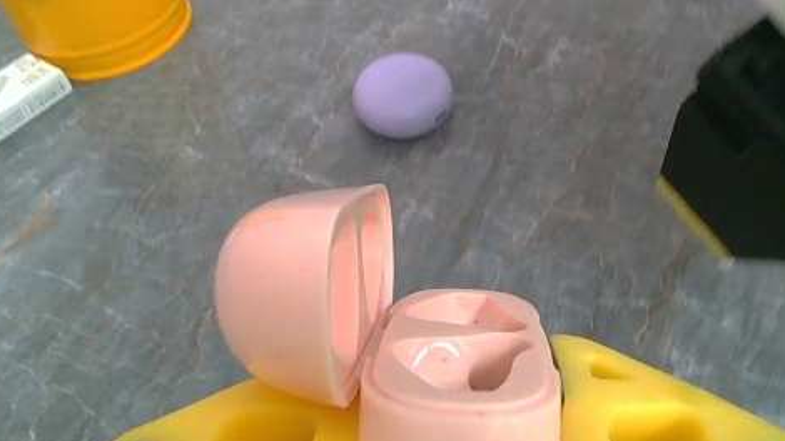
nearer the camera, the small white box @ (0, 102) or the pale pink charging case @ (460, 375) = pale pink charging case
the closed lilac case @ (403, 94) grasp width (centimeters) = 5
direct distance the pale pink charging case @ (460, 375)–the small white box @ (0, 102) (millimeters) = 346
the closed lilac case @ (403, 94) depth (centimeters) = 31
